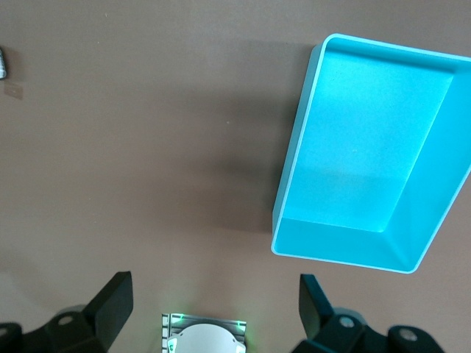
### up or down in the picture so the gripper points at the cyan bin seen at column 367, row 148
Up.

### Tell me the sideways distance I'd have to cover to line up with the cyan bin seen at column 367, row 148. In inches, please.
9.2 inches to the right.

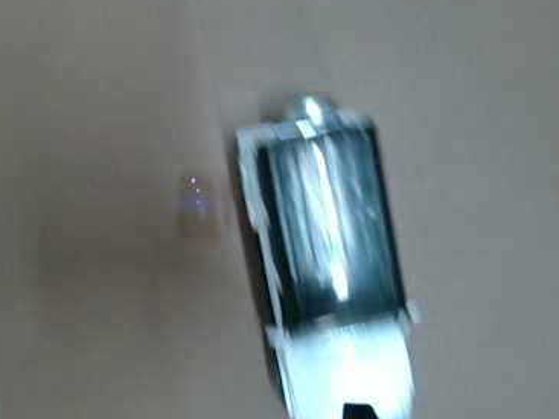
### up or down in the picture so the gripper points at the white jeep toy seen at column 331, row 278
Up.

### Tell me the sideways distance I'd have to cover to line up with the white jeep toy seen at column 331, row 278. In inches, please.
2.2 inches to the right.

